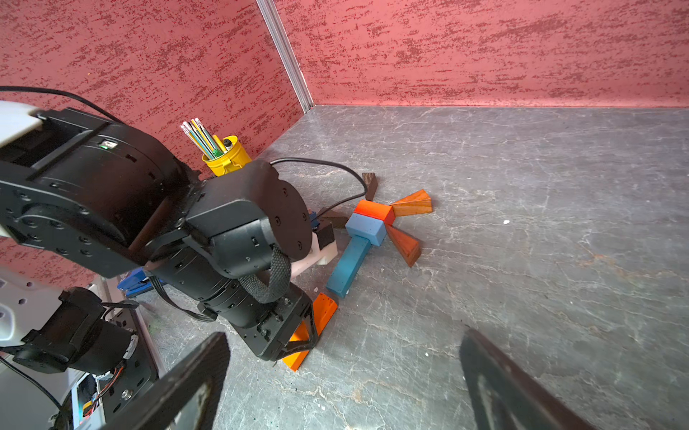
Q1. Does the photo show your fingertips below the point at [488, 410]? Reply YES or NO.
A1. NO

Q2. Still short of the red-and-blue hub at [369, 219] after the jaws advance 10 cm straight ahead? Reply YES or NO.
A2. YES

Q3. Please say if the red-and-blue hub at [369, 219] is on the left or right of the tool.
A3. right

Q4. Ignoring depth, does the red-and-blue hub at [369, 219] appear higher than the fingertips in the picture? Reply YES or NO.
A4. YES

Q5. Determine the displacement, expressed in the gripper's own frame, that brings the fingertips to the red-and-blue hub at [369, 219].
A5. right by 4.4 cm, down by 9.7 cm, forward by 27.6 cm

